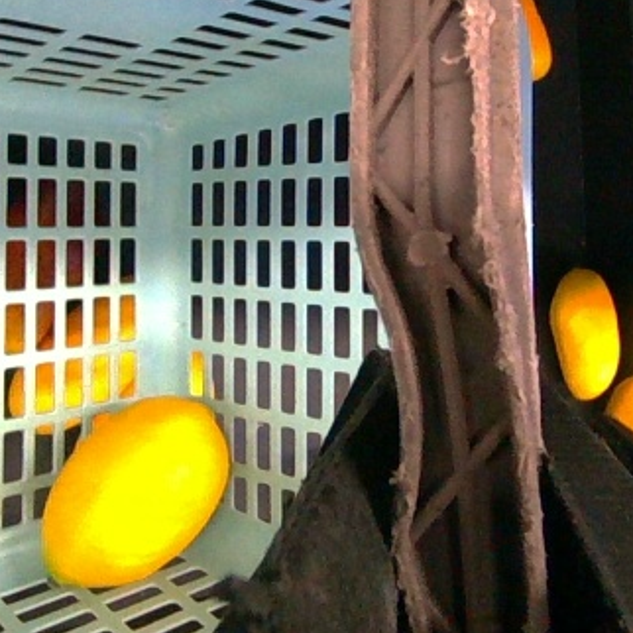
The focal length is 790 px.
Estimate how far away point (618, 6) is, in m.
0.811
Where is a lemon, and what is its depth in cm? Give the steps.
Pixel: (136, 492)
Endpoints: (70, 452), (198, 537)
Size in the image = √((198 − 70)² + (537 − 452)²) = 154 px
Physical size ≈ 6.7 cm
Distance from the camera = focal length × physical size / size in the image = 790 × 6.7 / 154 = 34.4 cm
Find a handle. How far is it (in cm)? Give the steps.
Pixel: (435, 115)
Endpoints: (350, 199), (528, 190)
Size in the image = √((528 − 350)² + (199 − 190)²) = 178 px
Physical size ≈ 1.7 cm
Distance from the camera = focal length × physical size / size in the image = 790 × 1.7 / 178 = 7.5 cm
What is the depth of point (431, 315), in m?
0.074
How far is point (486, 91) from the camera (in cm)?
7.4
